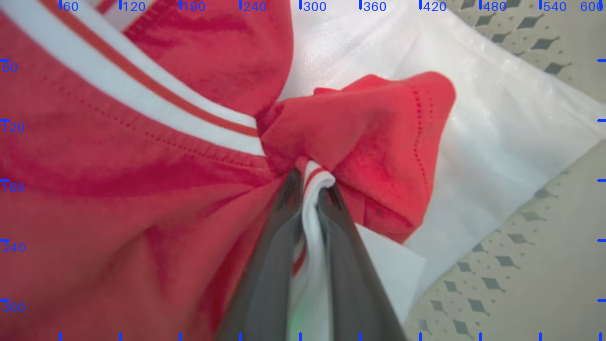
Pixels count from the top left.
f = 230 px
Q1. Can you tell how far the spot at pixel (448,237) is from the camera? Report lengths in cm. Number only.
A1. 12.9

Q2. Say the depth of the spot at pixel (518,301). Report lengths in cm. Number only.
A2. 9.2

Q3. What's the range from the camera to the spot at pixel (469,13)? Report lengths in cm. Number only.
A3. 11.8

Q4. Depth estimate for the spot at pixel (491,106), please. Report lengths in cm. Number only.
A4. 11.8

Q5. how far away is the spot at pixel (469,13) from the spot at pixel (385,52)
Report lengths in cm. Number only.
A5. 4.7

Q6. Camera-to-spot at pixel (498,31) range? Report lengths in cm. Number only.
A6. 11.5

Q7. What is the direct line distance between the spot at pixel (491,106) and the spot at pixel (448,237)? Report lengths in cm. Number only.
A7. 7.5

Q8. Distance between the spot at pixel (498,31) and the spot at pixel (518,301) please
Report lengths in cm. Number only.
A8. 12.9

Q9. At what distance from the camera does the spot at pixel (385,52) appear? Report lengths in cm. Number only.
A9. 12.9

